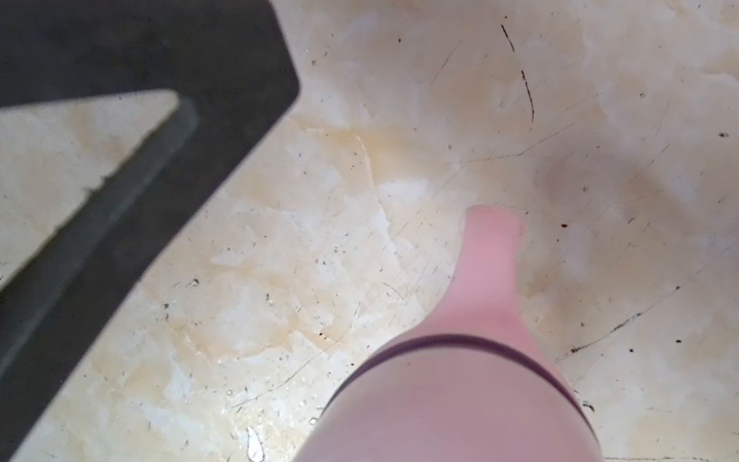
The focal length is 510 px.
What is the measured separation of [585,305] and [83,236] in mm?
211

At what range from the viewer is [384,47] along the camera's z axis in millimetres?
266

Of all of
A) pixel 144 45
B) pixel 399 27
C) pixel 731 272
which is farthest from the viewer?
pixel 399 27

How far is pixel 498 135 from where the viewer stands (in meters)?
0.248

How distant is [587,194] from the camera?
23.4 cm

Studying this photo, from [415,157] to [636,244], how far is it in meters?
0.114

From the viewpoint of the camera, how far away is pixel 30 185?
0.305 m

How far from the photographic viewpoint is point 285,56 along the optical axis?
78 millimetres

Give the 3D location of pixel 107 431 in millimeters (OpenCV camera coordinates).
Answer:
(-134, 99, 278)

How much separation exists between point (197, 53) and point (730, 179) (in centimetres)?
24.3

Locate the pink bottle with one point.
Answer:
(448, 454)

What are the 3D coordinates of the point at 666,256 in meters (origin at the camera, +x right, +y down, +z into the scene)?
(0.141, 0.011, 0.222)

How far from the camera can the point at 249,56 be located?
7.5 centimetres

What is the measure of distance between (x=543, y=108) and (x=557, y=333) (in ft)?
0.337

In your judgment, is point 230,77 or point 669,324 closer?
point 230,77

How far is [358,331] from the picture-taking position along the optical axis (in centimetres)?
25.2

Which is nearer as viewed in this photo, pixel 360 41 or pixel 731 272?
pixel 731 272

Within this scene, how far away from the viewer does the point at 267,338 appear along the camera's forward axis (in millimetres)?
263
